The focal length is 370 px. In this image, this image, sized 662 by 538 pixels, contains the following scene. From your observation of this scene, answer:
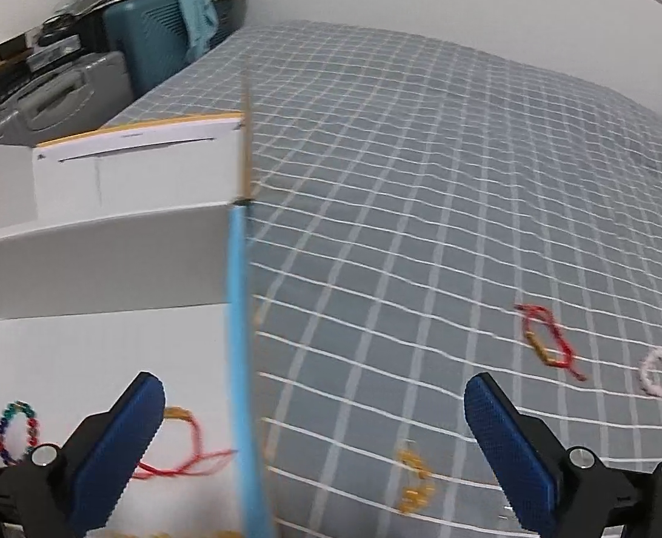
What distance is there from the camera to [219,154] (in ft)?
1.525

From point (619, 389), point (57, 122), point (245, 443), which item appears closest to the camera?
point (245, 443)

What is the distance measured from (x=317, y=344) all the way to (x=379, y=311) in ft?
0.227

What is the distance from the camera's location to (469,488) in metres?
0.238

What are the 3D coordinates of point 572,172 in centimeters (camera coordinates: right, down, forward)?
(45.1, -18.0, 57.5)

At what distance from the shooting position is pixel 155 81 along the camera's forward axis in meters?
0.806

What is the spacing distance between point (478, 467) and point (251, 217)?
0.364 metres

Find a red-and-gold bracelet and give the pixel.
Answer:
(548, 343)

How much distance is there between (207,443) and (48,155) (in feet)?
1.511

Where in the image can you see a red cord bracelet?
(187, 453)

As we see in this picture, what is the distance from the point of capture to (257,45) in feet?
2.944

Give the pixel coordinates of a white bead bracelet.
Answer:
(659,374)

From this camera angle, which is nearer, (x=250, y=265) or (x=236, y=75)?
(x=250, y=265)

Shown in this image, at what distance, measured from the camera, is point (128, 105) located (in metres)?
0.771

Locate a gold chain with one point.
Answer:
[414, 483]

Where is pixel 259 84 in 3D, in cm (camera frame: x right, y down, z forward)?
(-16.0, -42.1, 76.5)

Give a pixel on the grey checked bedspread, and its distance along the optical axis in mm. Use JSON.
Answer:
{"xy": [430, 152], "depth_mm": 578}

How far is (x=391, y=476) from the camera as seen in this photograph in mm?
245

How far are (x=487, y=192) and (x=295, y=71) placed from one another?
0.567 metres

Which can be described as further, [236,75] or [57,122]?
[236,75]

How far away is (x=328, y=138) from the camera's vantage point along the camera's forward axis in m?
0.596

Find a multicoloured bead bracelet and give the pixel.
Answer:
[17, 432]

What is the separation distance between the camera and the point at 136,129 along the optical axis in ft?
1.421
